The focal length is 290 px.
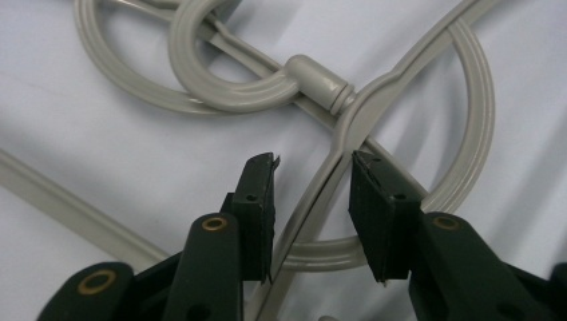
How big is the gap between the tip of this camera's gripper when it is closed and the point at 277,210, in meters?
0.019

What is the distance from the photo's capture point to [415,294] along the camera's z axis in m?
0.070

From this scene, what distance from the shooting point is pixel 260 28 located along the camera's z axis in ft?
0.471

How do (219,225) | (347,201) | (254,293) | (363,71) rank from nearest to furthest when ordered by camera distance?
(219,225) → (254,293) → (347,201) → (363,71)

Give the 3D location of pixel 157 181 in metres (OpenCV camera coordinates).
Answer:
(-0.056, 0.009, 0.127)

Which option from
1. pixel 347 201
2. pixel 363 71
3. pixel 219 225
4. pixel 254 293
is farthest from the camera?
pixel 363 71

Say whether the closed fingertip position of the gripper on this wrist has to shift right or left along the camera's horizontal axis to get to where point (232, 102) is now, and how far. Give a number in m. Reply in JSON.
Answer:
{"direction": "left", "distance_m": 0.032}

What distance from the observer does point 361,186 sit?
0.088m

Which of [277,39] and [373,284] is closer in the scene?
[373,284]

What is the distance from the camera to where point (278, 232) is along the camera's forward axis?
105 mm

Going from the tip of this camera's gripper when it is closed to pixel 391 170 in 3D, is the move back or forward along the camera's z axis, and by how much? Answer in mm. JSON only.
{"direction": "back", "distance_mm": 29}

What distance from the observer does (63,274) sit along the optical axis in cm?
11.9

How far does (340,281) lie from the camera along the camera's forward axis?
0.382 ft

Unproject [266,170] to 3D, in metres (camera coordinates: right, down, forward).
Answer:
(-0.005, 0.003, 0.089)

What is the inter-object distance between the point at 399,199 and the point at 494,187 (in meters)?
0.082

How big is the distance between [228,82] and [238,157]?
0.033 m

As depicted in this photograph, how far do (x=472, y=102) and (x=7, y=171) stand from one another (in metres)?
0.189

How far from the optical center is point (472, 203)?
0.122 meters

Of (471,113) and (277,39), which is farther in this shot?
(277,39)

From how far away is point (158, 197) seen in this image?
0.126 metres

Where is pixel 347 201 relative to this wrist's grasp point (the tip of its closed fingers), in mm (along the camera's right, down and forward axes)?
(15, 9, 2)

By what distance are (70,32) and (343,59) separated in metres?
0.137

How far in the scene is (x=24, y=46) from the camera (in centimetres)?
14.4

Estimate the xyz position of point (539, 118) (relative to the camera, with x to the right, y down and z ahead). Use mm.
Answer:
(116, -19, 130)

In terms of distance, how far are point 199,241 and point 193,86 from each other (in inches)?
3.13

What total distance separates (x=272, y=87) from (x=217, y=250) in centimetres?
8.3

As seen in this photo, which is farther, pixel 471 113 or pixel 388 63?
pixel 388 63
